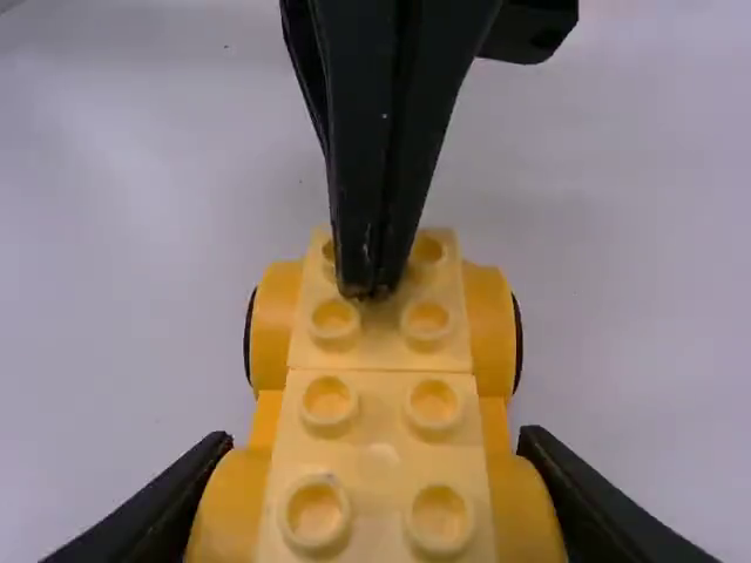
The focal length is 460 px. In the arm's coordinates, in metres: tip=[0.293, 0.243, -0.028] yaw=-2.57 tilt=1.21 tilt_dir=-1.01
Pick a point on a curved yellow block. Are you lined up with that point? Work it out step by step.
Curved yellow block: at (277, 292)
Spot straight below the gripper: (380, 455)
Gap right in the picture ≈ -0.022 m
Gap up in the picture ≈ 0.026 m
Picture right, in the arm's axes = (cos(yaw), sin(yaw)) = (cos(-2.57), sin(-2.57)) = (-0.841, -0.541)
Picture up, in the arm's axes = (-sin(yaw), cos(yaw)) = (0.541, -0.841)
Move = gap right × picture right + gap up × picture up = -0.022 × (-0.841, -0.541) + 0.026 × (0.541, -0.841) = (0.033, -0.010) m
New position = tip + move = (0.293, 0.243) + (0.033, -0.010) = (0.326, 0.233) m
Length of the move = √(0.033² + (-0.010)²) = 0.034 m
Lined up (within 0.02 m)? 0.034 ≥ 0.02, so no
